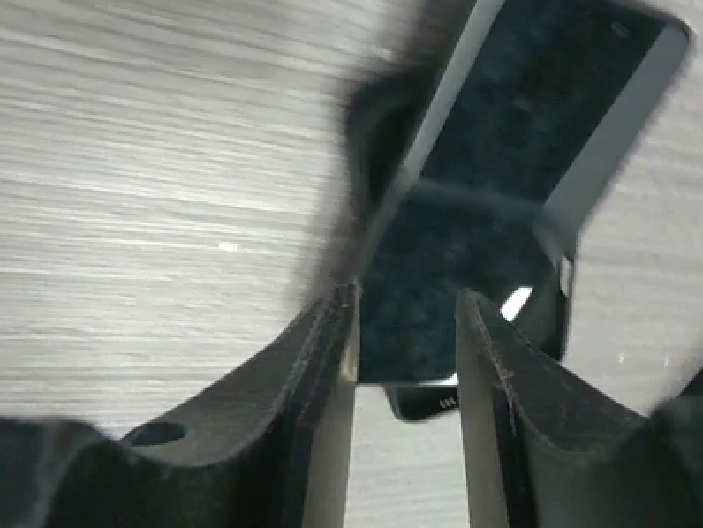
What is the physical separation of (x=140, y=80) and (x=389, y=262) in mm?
86

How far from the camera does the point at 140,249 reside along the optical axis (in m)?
0.201

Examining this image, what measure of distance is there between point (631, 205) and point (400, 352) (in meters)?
0.104

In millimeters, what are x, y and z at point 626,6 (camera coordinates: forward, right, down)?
(171, 72, -68)

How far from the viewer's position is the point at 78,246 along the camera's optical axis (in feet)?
0.639

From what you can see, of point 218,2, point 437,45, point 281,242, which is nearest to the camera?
point 218,2

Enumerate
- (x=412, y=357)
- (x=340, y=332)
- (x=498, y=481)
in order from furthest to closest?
1. (x=412, y=357)
2. (x=340, y=332)
3. (x=498, y=481)

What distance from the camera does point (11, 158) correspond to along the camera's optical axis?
0.173 metres

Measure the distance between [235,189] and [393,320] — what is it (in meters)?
0.066

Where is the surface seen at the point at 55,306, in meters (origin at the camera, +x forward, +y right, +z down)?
(0.205, -0.083, 0.012)

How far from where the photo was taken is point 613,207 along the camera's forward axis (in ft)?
0.815

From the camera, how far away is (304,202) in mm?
207

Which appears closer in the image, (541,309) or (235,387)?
(235,387)

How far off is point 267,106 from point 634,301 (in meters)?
0.190

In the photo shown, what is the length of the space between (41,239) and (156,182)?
0.109ft

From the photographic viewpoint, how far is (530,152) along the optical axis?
197mm

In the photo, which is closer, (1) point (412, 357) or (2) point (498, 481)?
(2) point (498, 481)

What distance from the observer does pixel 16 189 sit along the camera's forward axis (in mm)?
179

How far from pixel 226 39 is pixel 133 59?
0.022 m

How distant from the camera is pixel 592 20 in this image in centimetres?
17.2

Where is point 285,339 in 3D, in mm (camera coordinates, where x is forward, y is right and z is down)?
(111, -10, 12)

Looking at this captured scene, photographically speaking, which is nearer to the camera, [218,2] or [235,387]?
[235,387]

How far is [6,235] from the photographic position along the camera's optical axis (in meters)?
0.186
